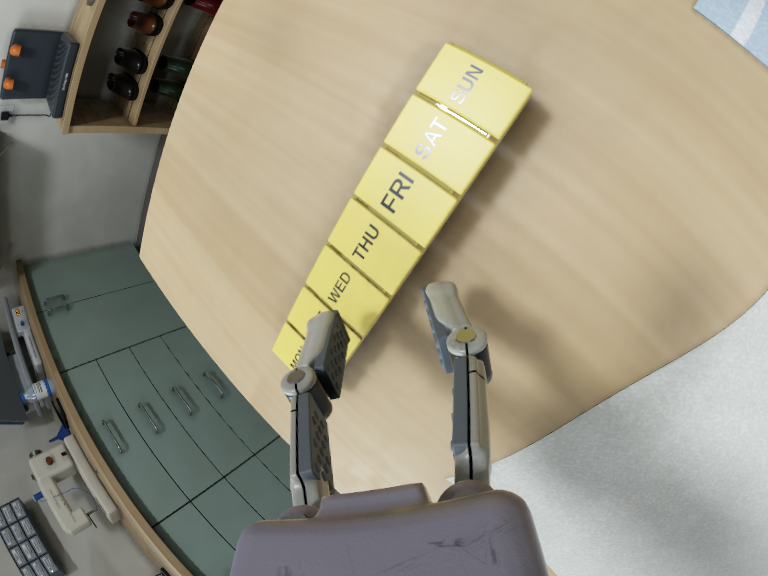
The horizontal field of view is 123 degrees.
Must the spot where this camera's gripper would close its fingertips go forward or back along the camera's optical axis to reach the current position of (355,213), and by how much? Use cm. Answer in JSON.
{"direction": "forward", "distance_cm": 2.4}

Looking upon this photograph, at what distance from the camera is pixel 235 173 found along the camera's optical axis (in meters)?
0.21

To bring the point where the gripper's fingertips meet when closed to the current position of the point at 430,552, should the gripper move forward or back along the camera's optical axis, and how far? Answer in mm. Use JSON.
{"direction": "back", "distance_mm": 86}

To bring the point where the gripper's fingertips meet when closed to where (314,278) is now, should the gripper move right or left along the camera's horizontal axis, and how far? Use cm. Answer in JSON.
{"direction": "left", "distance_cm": 3.4}

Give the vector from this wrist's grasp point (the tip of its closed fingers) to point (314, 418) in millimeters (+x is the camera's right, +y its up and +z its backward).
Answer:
(-19, -18, 36)

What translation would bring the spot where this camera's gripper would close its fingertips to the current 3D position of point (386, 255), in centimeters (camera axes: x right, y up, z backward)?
(0.1, 3.1, -2.1)

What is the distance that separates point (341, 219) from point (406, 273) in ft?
0.12

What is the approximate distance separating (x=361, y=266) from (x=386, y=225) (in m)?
0.02

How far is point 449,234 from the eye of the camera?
0.16 meters

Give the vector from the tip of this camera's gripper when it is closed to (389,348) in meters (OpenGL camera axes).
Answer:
(0.003, -0.015, -0.058)

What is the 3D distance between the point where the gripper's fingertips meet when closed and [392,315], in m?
0.05

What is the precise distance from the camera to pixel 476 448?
0.07 m

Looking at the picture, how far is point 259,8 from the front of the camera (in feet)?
0.58

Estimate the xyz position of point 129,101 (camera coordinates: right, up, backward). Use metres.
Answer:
(-1.047, 0.767, -1.074)

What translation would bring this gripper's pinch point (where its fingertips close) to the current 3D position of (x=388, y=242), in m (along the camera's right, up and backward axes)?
(0.002, 0.036, -0.020)

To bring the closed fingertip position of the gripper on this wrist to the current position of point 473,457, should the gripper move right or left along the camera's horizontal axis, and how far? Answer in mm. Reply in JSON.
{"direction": "right", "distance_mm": 19}

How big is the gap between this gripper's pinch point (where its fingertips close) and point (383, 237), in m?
0.04

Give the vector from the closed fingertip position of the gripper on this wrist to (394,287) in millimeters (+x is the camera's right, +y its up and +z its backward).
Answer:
(4, 17, -23)

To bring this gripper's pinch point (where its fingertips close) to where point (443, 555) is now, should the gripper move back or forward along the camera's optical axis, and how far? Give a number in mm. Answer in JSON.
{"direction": "back", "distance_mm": 87}

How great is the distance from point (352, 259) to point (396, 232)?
0.081 ft
